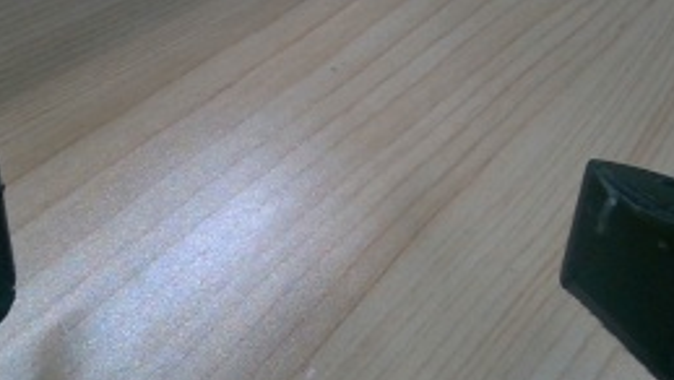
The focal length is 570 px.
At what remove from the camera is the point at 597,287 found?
0.083 meters

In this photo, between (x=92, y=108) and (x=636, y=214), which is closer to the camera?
(x=636, y=214)

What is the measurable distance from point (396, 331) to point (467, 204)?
4.1 cm

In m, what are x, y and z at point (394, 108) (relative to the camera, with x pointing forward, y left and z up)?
(0.163, -0.015, 0.023)

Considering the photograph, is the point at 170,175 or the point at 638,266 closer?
the point at 638,266

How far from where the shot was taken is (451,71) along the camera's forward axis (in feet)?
0.574

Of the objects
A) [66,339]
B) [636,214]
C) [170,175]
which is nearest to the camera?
[636,214]

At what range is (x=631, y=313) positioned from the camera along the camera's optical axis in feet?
0.260

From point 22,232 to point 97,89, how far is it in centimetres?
4.4

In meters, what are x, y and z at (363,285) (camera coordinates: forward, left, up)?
(0.133, -0.005, -0.022)

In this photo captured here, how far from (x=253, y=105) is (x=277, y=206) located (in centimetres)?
3.1

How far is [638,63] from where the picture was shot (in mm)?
196

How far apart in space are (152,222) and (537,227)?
9.7 centimetres

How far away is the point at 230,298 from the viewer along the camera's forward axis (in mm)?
123

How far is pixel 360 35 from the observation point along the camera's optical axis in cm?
17.4

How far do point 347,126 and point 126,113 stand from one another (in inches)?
2.32

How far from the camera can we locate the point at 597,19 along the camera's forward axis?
0.667ft

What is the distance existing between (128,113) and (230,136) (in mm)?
27

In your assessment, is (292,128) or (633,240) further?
(292,128)

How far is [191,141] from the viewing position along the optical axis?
14.1 centimetres

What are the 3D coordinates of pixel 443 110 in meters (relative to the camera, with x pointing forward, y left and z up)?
(0.166, -0.029, 0.023)

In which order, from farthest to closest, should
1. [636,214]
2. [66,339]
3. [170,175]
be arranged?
[170,175] > [66,339] > [636,214]

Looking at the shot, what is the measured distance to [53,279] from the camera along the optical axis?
115 mm
